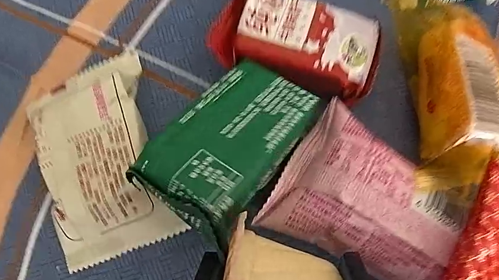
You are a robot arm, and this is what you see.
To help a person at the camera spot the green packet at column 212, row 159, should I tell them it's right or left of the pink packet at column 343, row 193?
left

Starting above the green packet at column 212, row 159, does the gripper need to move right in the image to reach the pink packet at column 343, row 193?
yes

